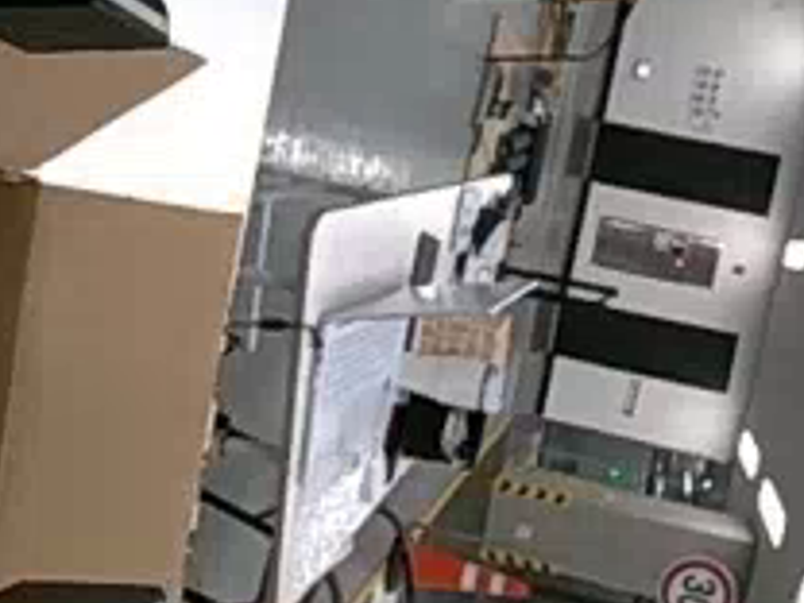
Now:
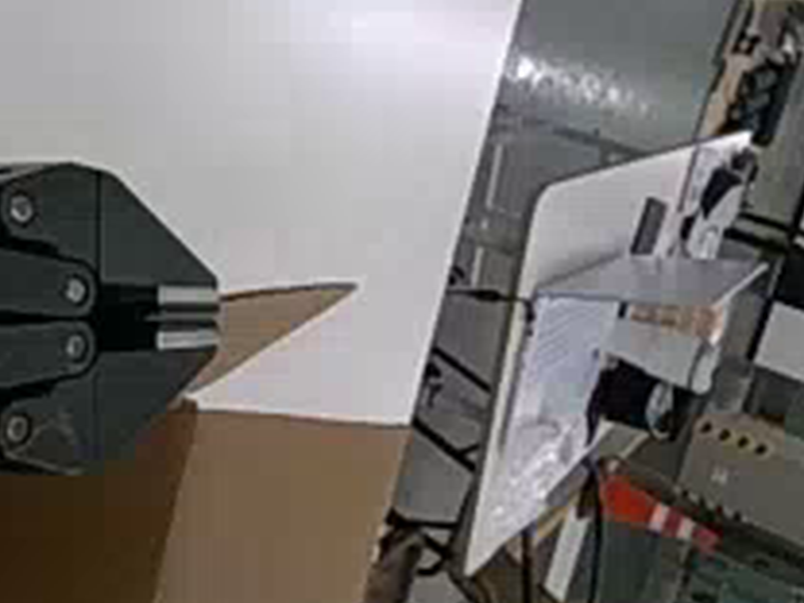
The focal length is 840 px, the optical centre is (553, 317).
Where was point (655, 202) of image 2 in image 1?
[428, 238]
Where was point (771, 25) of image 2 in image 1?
[520, 90]
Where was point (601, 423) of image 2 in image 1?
[399, 459]
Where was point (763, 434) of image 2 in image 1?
[559, 484]
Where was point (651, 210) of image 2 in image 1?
[425, 245]
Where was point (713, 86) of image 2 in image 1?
[473, 149]
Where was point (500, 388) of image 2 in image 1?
[295, 419]
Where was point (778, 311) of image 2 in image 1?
[560, 364]
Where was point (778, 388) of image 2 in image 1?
[568, 439]
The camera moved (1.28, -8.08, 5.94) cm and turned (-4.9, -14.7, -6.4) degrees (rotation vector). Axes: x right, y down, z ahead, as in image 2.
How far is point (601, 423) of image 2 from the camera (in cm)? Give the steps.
Match in image 1: (399, 459)
Lens distortion: small
Without the rotation = (399, 459) rotated by (4.9, 14.7, 6.4) degrees = (606, 379)
Shift in y = 379 - 423 = -44 px
Pixels from centre = 379 - 317 = 62 px
Depth = (focal length × move down - pixels from centre × move ahead) / shift = (840 × (-8.08) - 62 × 5.94) / (-44) = (-6787.2 - 368.28) / (-44) = -7155.48 / (-44) = 162.6 cm
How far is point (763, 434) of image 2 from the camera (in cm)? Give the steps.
Match in image 1: (559, 484)
Lens distortion: small
Without the rotation = (559, 484) rotated by (4.9, 14.7, 6.4) degrees = (763, 426)
Shift in y = 426 - 434 = -8 px, too small to triangulate
Depth ≈ 836.5 cm
